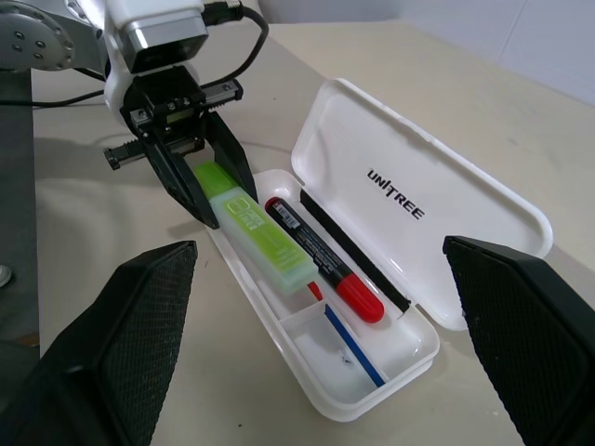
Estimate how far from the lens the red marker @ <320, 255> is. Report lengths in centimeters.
25.0 cm or so.
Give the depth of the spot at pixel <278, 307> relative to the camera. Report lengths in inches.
About 9.0 in.
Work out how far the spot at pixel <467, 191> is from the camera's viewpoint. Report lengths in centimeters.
Looks like 20.7 cm.
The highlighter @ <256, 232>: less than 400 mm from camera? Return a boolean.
True
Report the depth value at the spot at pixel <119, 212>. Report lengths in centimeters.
It's roughly 27.9 cm from the lens.
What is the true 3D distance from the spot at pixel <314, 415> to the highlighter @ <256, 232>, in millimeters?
105 mm
